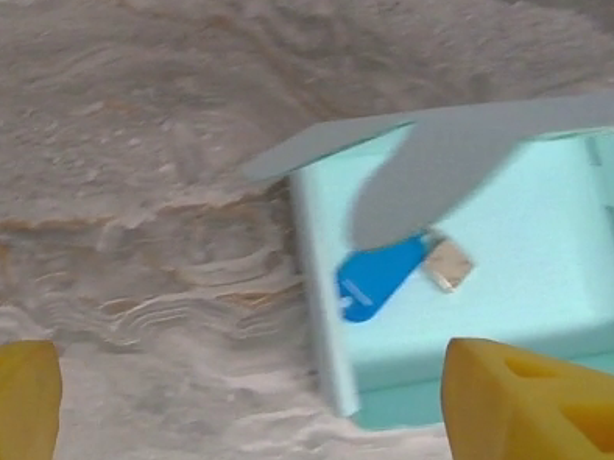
### Is the statement 'the blue tag located at (374, 279) is to the left of the gripper, as the camera sees it' false or true?
false

### To back off from the blue tag located at (374, 279), should the gripper head left or right in the camera's view?
left

